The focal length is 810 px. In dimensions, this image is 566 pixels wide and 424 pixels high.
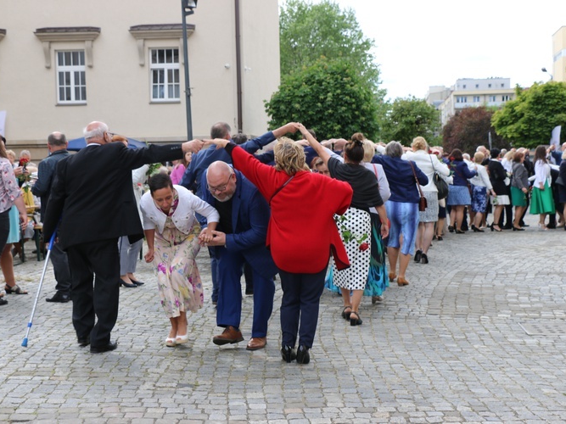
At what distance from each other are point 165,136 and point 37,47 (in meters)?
5.73

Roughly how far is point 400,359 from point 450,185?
486 inches

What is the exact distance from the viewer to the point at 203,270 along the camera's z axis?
12745mm

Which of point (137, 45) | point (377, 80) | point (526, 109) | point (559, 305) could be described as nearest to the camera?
point (559, 305)

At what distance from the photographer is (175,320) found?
7.44 meters

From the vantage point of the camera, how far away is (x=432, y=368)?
667cm

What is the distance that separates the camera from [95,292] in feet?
23.4

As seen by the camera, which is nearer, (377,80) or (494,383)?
(494,383)

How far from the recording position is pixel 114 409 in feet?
17.8

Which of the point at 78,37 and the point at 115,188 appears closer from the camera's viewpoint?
the point at 115,188

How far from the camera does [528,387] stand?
19.9 ft

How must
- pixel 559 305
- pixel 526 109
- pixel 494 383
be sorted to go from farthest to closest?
pixel 526 109 > pixel 559 305 > pixel 494 383

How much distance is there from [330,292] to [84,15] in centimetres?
2221

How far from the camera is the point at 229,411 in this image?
5388 millimetres

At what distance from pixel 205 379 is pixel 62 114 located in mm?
25909

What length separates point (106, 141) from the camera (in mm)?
7238

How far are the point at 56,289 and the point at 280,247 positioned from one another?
4.74m

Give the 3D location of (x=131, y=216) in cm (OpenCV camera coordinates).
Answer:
(-132, 4, 706)

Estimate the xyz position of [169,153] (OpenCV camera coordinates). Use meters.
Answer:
(-0.95, -0.49, 6.83)

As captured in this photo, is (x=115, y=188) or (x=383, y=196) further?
(x=383, y=196)

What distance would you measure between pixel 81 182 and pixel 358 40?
6093cm

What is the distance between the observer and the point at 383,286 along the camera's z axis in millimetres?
9656

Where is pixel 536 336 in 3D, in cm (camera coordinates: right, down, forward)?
(251, 123, 801)
